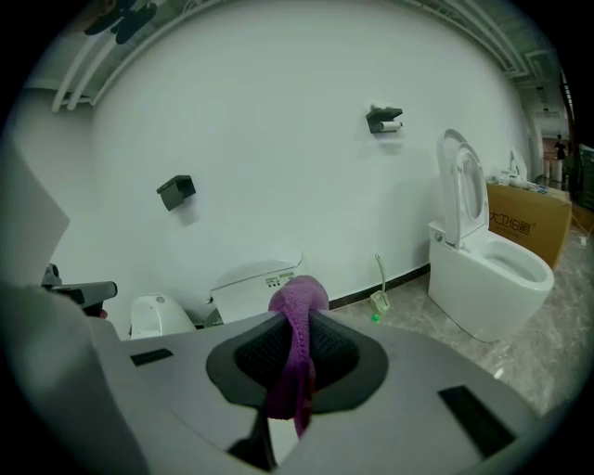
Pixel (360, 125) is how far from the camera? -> 58.6 centimeters.
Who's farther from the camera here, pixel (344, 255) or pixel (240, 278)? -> Pixel (344, 255).
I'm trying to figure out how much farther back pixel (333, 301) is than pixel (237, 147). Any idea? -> 33.1 centimeters.
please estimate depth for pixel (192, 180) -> 63.5 centimeters.
